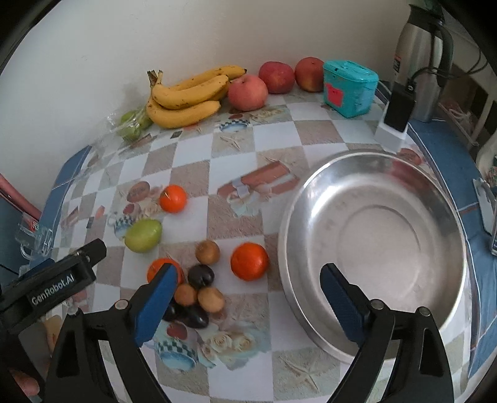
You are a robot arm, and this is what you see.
- Which vertical rule-of-thirds line is the steel plate at (368, 213) nearer to: left or right?
= right
- I want a half-size crop that excludes the part of the steel plate at (368, 213). Which half do I discard, left or right?
= right
